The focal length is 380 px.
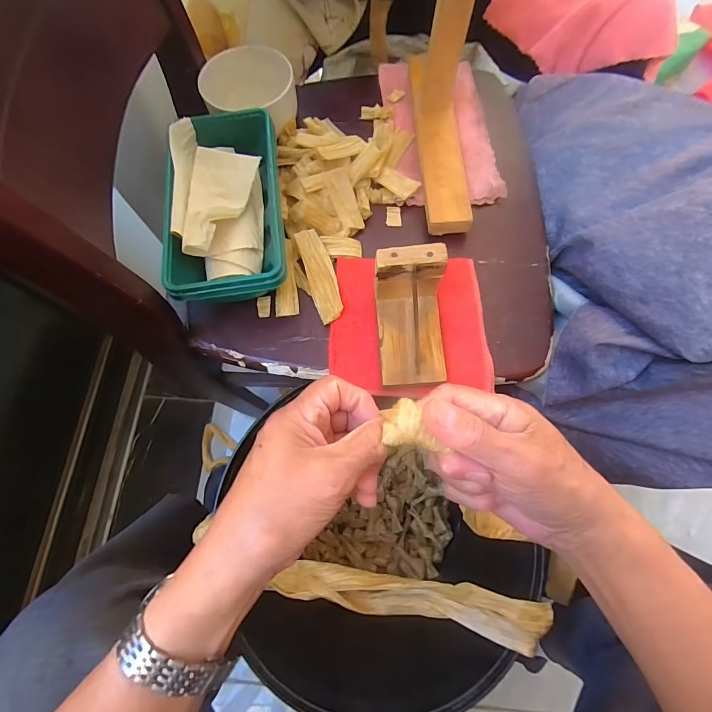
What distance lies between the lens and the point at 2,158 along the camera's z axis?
0.754ft

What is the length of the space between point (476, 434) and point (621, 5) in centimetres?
68.0

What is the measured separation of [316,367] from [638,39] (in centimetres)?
66.2

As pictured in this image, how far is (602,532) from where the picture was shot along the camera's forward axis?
0.712 ft

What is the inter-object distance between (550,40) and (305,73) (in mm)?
383

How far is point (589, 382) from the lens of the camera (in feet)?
1.141

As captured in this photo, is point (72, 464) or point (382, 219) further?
point (72, 464)

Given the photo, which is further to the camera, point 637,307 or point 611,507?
point 637,307

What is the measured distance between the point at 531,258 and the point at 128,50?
45.4cm

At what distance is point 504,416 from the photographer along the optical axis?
0.230 meters

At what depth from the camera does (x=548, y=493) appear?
0.207 m

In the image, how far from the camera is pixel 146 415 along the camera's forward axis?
0.793 m

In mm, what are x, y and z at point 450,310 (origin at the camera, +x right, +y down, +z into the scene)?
(96, -46, 381)

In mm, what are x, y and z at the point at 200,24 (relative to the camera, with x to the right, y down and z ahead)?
(-209, -447, 507)

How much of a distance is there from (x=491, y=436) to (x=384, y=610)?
0.252m

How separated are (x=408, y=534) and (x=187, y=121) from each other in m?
0.679

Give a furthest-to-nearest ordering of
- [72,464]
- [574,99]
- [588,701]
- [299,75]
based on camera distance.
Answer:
[72,464]
[299,75]
[574,99]
[588,701]

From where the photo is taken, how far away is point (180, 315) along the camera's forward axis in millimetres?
412

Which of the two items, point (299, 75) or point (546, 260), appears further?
point (299, 75)

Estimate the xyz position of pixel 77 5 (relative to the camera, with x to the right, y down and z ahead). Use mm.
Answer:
(-234, -295, 317)

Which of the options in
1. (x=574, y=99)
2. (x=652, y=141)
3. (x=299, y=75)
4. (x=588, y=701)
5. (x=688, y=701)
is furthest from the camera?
(x=299, y=75)

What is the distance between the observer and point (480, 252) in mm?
416

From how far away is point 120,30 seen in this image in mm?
356
